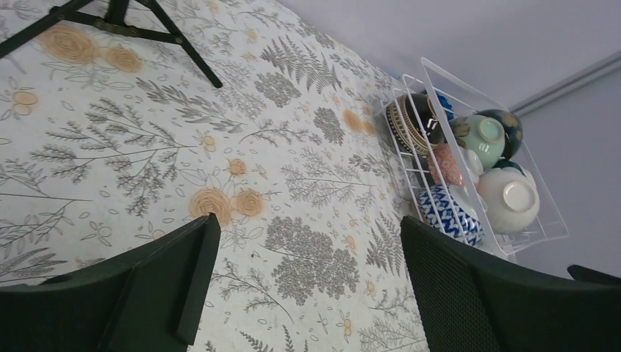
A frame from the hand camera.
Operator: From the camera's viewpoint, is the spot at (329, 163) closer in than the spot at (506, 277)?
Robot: no
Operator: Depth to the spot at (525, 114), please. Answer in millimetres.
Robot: I'd estimate 820 mm.
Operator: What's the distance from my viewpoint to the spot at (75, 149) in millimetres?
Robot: The spot at (75, 149) sits about 235 mm away.
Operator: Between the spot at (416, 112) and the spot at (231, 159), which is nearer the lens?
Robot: The spot at (231, 159) is the nearer one.
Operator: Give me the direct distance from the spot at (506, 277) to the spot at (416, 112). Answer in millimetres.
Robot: About 439 mm apart.
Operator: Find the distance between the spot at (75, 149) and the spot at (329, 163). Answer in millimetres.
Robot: They're about 275 mm apart.
